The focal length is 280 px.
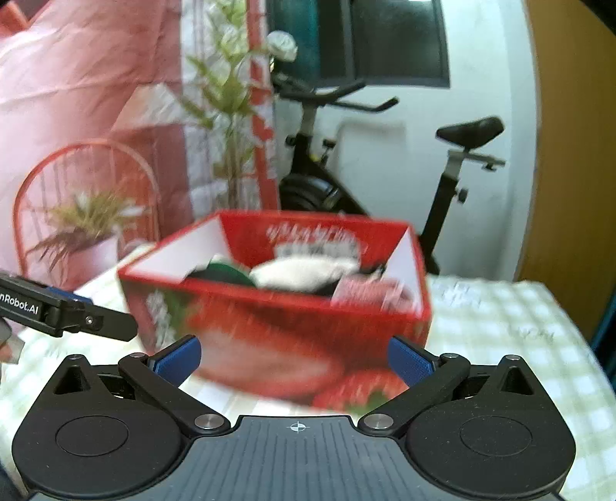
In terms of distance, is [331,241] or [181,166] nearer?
[331,241]

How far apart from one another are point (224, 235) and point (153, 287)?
0.749 feet

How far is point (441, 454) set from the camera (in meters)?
0.042

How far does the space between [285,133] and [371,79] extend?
532 millimetres

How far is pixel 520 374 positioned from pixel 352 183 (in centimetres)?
133.9

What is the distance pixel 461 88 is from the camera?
864 mm

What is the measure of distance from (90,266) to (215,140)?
0.525 m

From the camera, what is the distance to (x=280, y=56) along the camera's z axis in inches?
48.93

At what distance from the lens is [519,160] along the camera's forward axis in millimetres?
730

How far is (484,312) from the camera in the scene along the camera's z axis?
38.1 cm

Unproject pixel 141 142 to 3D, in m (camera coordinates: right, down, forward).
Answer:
(-0.393, -0.325, 0.612)

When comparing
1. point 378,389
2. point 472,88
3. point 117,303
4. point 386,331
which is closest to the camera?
point 386,331

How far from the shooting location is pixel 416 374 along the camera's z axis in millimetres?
100

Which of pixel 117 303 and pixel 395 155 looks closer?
pixel 117 303

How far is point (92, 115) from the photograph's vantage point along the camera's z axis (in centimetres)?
47.5

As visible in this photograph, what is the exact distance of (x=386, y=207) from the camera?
125.6 cm

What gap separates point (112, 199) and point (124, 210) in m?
0.049

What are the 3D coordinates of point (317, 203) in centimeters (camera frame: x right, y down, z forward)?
(9.3, -26.3, 112.4)

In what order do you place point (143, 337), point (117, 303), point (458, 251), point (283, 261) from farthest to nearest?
point (458, 251) → point (117, 303) → point (283, 261) → point (143, 337)

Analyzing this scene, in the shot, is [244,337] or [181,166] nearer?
[244,337]

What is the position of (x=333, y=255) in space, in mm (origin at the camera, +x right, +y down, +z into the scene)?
(57, -20, 421)

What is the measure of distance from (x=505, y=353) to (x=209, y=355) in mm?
363

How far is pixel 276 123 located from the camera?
119.0 centimetres
